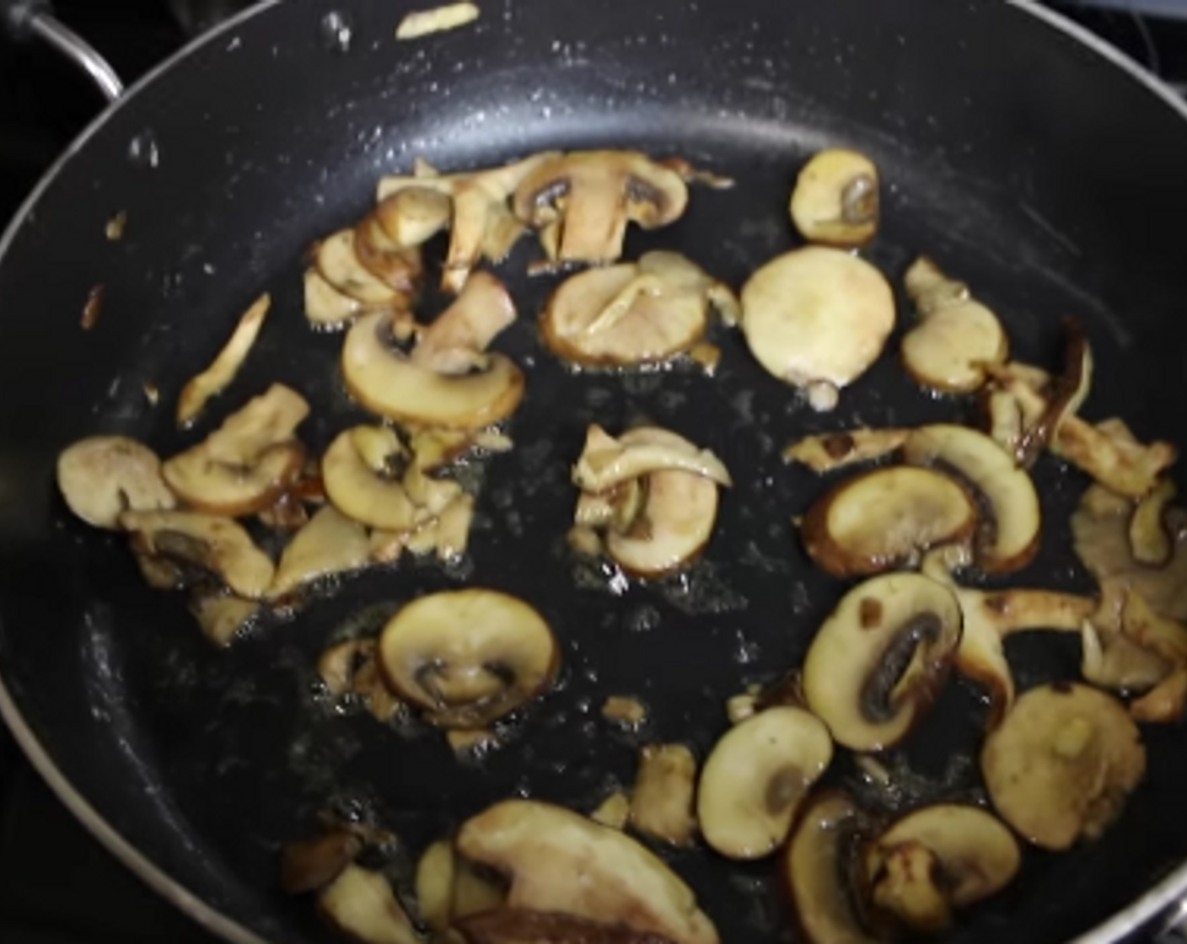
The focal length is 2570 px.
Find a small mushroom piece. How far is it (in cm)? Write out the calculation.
Location: (467, 656)
Edges: (378, 656), (557, 656)
Size in pixels = 557 − 378 = 179 px
Real size ≈ 3.6 cm
Depth = focal length × real size / size in pixels = 2570 × 3.6 / 179 = 51.7 cm
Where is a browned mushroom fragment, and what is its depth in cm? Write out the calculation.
Location: (597, 202)
Edges: (515, 214), (687, 189)
Size in pixels = √((687 − 515)² + (214 − 189)²) = 174 px
Real size ≈ 4.1 cm
Depth = focal length × real size / size in pixels = 2570 × 4.1 / 174 = 60.6 cm
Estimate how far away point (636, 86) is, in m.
0.623
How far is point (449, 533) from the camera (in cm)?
54.5
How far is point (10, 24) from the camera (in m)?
0.551
